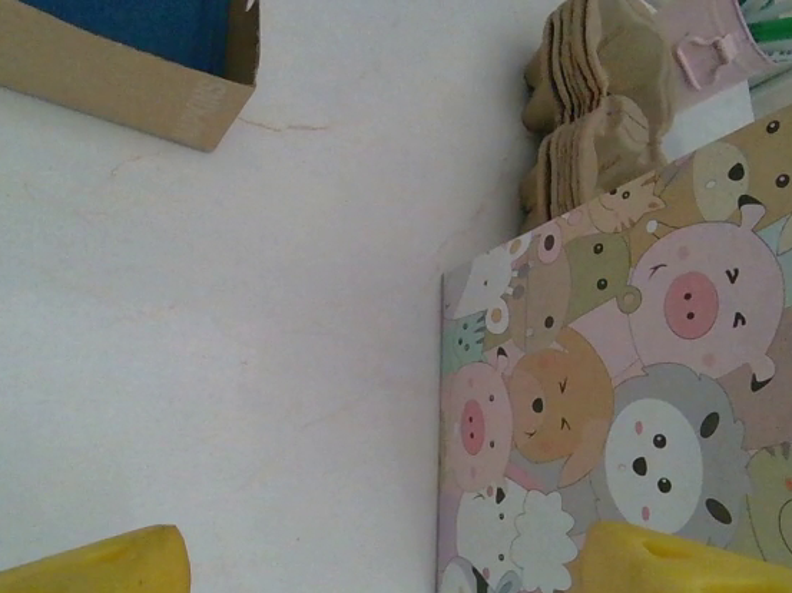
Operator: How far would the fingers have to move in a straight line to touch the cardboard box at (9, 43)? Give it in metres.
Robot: 0.230 metres
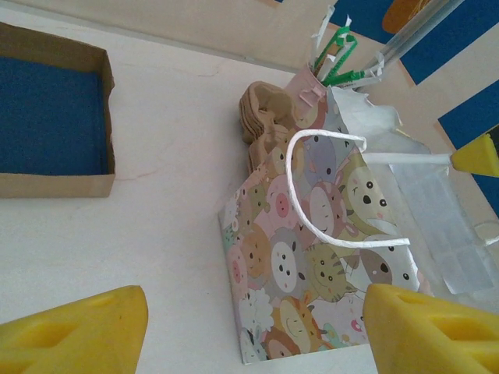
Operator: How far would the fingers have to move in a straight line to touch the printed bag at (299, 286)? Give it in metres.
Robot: 0.212 metres
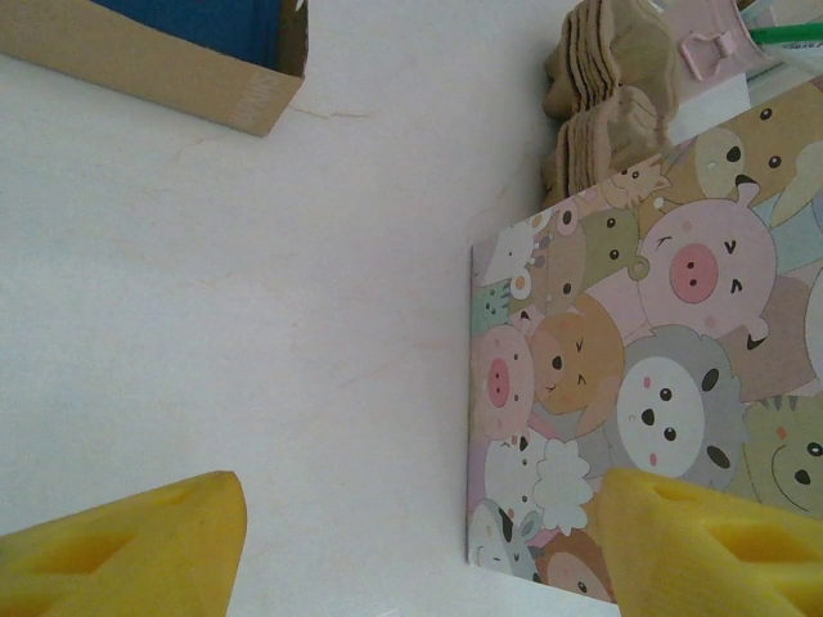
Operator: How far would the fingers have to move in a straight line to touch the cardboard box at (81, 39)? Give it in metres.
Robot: 0.232 metres
